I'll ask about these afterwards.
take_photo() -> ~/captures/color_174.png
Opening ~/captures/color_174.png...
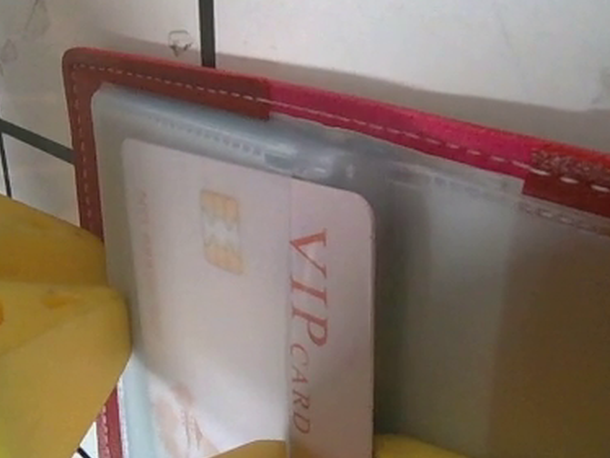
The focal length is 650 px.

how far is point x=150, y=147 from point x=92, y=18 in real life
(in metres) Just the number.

0.040

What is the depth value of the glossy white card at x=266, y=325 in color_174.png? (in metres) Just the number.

0.093

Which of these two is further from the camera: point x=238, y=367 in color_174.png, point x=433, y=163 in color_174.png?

point x=238, y=367 in color_174.png

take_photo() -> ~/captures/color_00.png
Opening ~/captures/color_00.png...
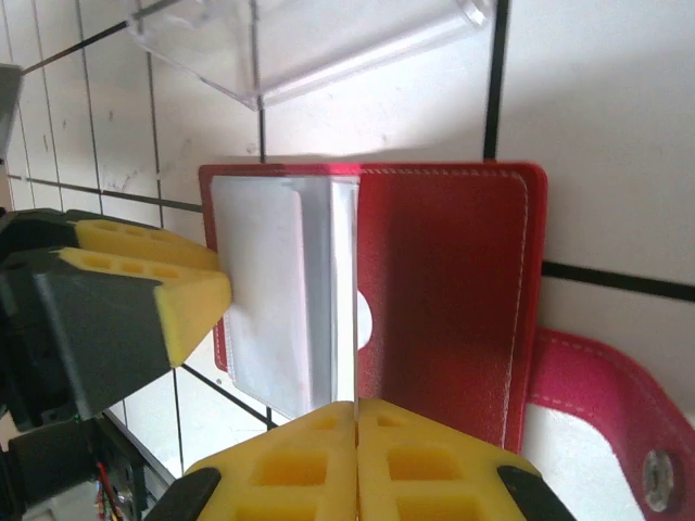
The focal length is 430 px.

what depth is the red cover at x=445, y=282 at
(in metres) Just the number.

0.121

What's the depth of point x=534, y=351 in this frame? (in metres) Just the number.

0.113

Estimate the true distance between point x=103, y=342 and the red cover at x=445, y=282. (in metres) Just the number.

0.117

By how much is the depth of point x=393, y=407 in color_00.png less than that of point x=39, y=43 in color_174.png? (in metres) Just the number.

0.065

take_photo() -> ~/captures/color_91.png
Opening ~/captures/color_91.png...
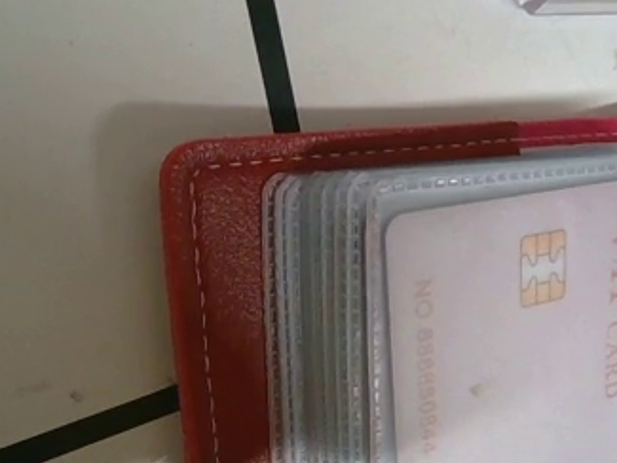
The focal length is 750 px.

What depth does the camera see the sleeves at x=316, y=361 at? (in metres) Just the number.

0.105

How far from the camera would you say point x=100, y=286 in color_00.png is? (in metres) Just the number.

0.141

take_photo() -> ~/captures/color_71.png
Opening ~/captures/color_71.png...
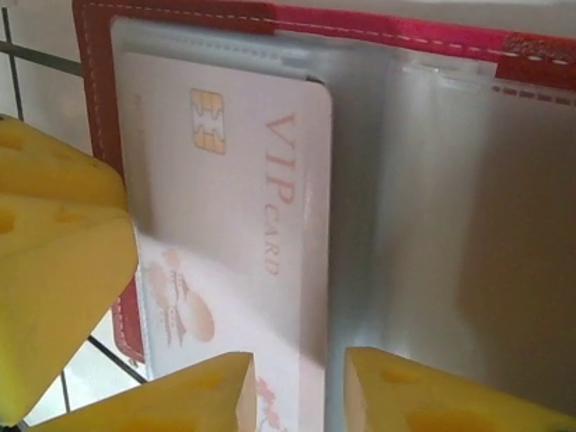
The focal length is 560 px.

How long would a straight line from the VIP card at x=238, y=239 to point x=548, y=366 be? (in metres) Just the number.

0.055

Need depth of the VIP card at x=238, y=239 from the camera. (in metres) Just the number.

0.105

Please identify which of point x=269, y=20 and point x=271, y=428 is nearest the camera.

point x=269, y=20

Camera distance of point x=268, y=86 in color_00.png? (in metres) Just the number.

0.169

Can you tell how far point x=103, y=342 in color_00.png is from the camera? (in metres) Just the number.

0.148

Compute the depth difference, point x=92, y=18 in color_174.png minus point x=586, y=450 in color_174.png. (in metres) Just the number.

0.058

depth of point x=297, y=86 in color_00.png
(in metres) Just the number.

0.159

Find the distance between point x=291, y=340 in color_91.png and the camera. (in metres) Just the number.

0.105

